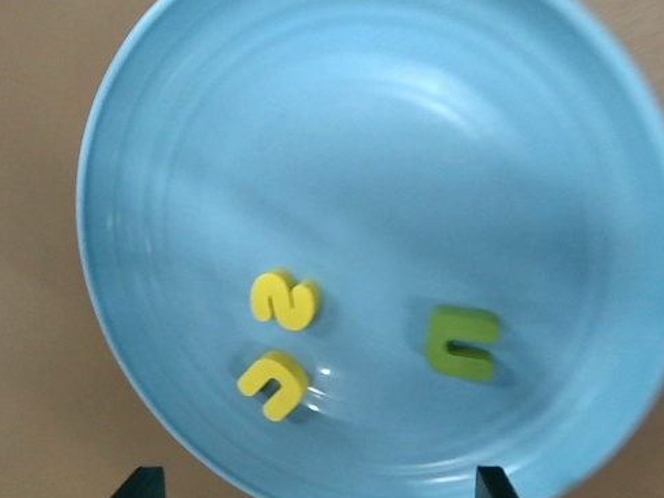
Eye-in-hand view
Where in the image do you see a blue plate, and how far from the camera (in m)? column 459, row 150, 0.164 m
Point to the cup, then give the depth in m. not in this picture
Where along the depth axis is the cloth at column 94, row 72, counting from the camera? cloth not found
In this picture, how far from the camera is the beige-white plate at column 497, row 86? no beige-white plate in view
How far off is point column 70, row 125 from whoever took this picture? 0.212 m
